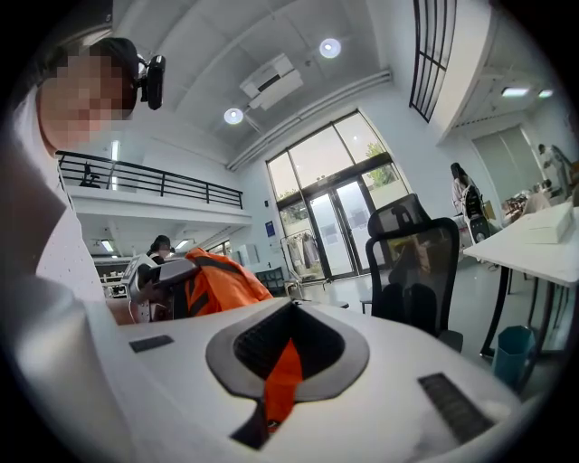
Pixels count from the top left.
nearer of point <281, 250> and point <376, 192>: point <376, 192>
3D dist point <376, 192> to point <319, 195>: 4.9 feet
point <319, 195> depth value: 12.3 feet
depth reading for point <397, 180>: 9.0 feet
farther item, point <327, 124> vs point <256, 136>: point <256, 136>
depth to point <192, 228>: 12.6 feet
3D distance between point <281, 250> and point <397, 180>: 11.9 feet
